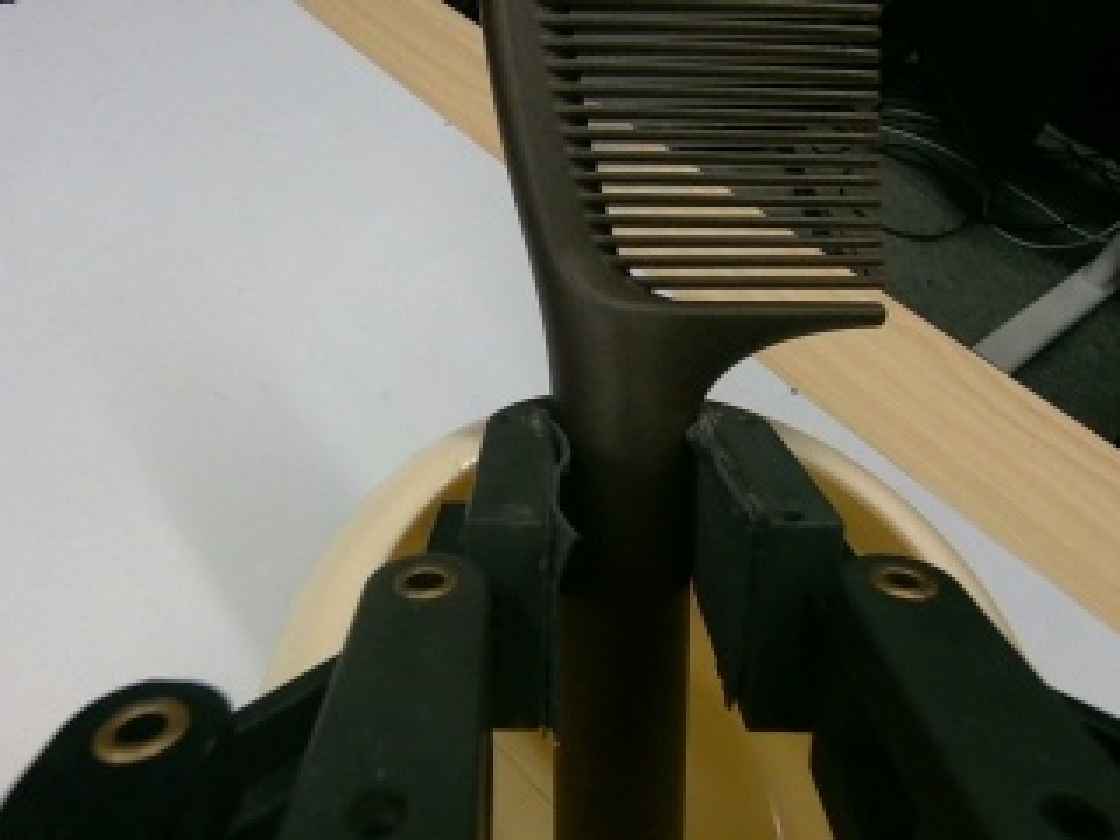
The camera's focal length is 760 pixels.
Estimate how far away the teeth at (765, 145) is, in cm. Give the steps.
Actual size: about 3.9 cm
Opposite edges: (568, 145), (876, 145)
Size in pixels = 876 - 568 = 308 px
Depth = focal length * actual size / size in pixels = 760 * 3.9 / 308 = 9.6 cm
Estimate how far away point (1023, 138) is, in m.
1.341
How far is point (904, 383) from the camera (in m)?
0.291
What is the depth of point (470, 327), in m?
0.263
